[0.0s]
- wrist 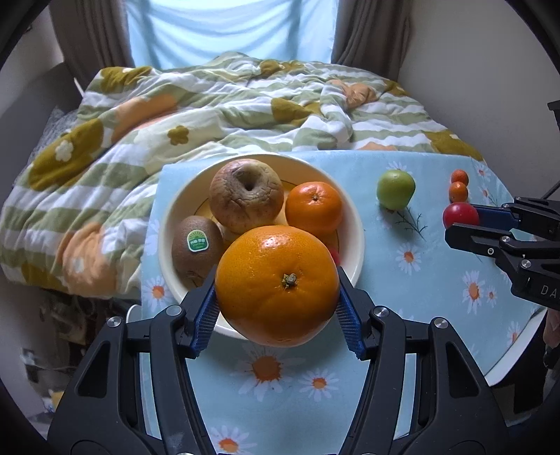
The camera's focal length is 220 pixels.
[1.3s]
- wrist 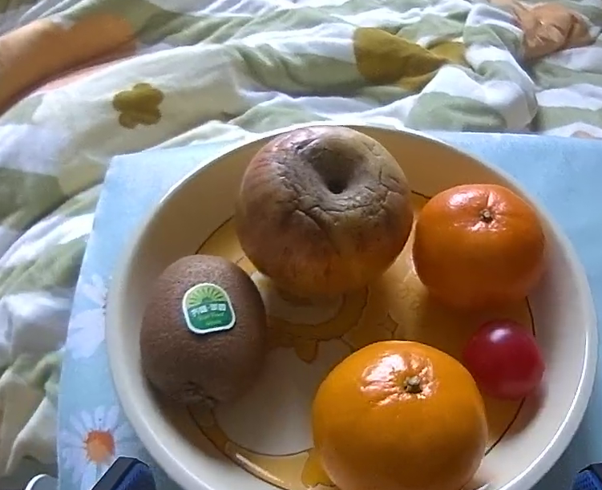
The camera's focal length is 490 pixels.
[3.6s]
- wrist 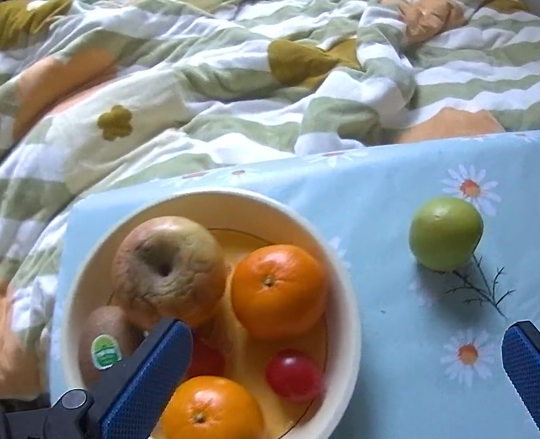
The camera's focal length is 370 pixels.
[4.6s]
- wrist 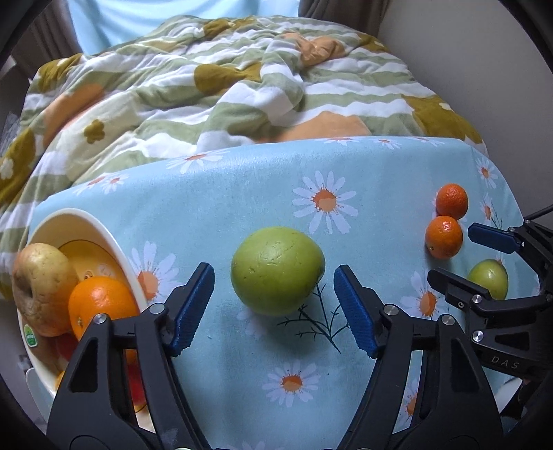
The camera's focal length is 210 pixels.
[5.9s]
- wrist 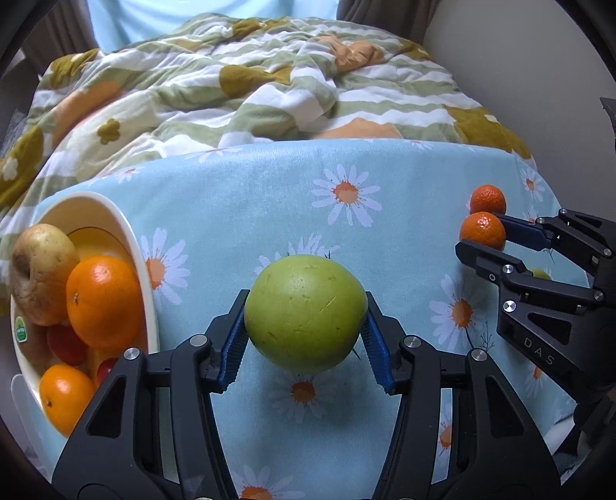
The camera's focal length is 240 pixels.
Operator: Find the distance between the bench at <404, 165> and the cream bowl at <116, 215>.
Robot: 227 mm
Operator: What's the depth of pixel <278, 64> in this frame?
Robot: 519 mm
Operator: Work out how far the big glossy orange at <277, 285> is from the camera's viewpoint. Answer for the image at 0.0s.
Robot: 76 mm
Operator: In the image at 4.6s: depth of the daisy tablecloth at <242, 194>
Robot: 162 mm
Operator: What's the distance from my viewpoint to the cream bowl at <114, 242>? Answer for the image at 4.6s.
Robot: 106 mm
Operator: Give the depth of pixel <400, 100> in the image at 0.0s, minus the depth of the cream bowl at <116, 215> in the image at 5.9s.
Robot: 679 mm
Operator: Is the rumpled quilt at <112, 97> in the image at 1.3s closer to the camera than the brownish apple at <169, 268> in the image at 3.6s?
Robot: no
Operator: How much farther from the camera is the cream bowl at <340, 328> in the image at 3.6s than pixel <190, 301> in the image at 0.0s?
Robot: 130 mm
